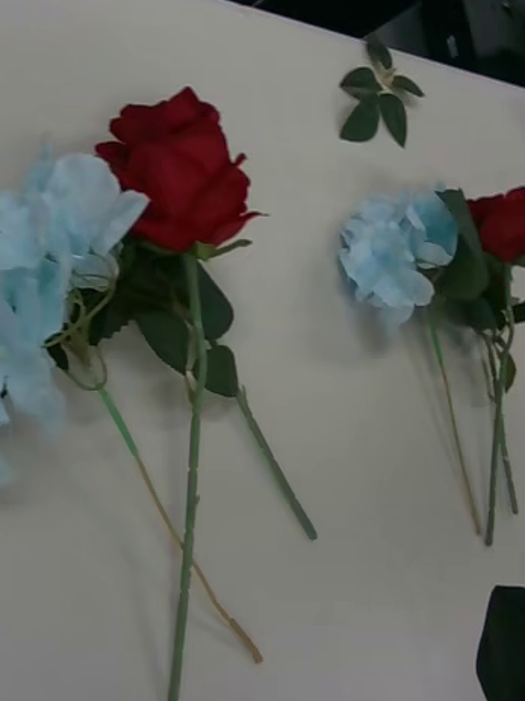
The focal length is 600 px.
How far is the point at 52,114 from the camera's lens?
14.27 inches

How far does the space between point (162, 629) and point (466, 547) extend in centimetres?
29.6

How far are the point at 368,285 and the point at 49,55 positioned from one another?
0.29 meters

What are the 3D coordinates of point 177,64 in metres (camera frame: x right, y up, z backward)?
(-0.065, 0.220, -0.438)

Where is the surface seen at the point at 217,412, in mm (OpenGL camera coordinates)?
(-30, -40, -395)

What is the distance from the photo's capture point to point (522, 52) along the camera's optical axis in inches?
93.55

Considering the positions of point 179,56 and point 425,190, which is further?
point 425,190

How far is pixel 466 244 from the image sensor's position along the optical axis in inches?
18.56

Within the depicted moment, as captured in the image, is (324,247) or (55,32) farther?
(324,247)

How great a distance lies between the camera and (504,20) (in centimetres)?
236.0

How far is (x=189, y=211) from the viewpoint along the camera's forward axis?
29.8 cm

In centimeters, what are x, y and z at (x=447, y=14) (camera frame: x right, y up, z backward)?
(70.3, 128.2, -220.9)

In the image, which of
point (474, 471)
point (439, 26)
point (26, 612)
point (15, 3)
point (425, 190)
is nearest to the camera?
point (26, 612)

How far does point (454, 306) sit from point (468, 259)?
0.13 meters

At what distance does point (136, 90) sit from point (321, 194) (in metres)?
0.18

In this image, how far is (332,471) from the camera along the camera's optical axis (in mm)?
449

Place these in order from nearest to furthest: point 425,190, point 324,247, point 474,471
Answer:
1. point 324,247
2. point 474,471
3. point 425,190

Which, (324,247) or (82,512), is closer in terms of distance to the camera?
(82,512)

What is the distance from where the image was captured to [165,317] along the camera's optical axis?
342 millimetres

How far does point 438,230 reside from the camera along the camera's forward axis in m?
0.47

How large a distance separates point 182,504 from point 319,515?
11.4 cm

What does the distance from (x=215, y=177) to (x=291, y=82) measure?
26.8 centimetres

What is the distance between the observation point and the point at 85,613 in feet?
1.03
